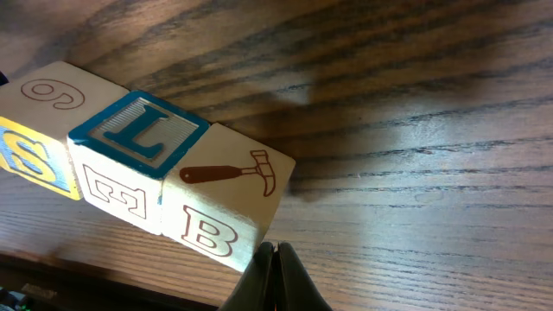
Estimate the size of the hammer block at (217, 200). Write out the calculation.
Actual size ≈ 3.9 cm
Edges: (195, 249), (247, 137)
Apparent size = √((247 − 195)² + (249 − 137)²) = 123 px
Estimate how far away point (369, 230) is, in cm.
10.4
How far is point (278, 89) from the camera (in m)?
0.080
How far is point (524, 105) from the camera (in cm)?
6.3
